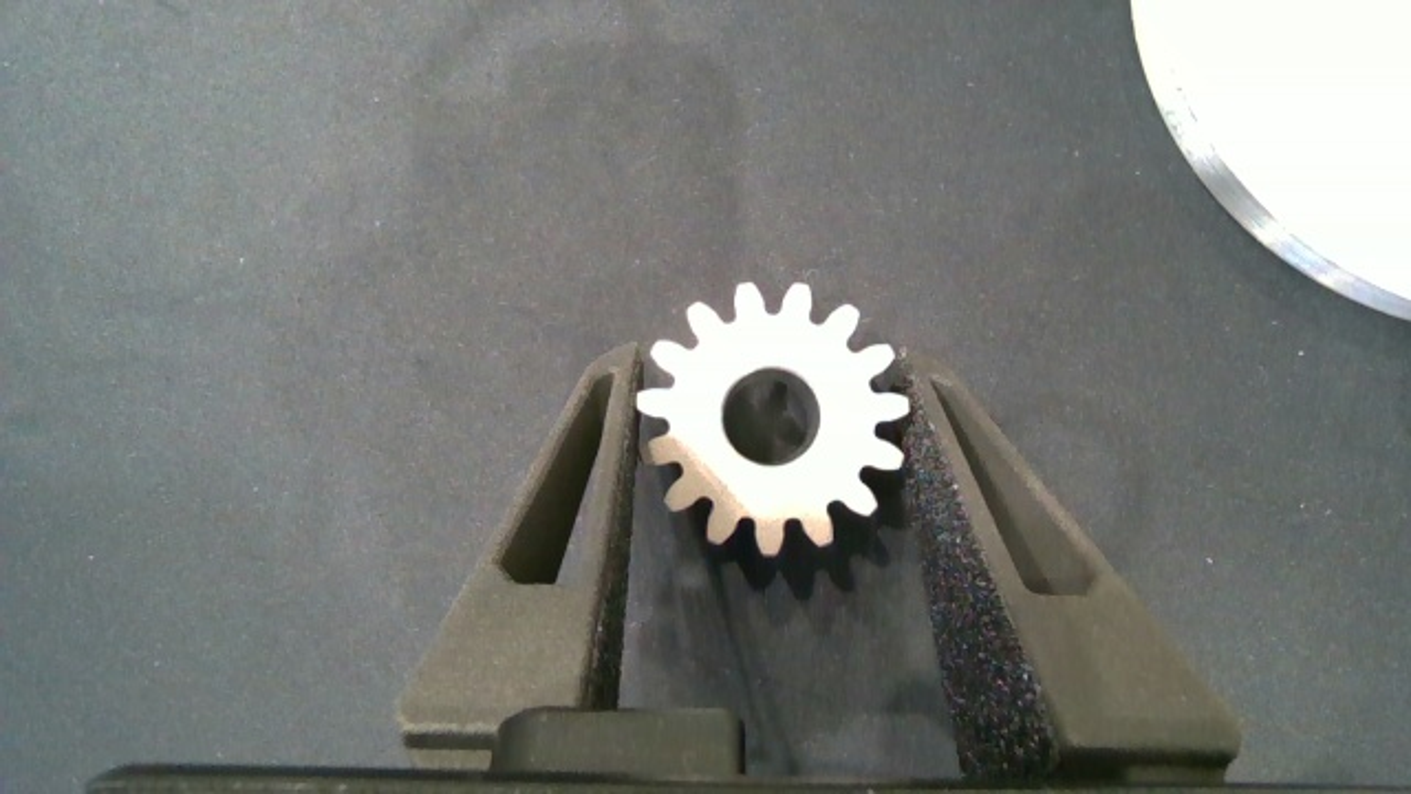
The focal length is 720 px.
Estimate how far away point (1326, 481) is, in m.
0.132
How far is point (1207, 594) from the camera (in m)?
0.132
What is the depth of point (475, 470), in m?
0.138
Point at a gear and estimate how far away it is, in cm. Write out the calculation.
Position in the image: (772, 484)
Opposite edges: (650, 439), (893, 394)
Span in pixels = sqrt((893 - 650)^2 + (439 - 394)^2) = 247 px
Actual span ≈ 3.8 cm
Depth = focal length * actual span / span in pixels = 720 * 3.8 / 247 = 11.1 cm
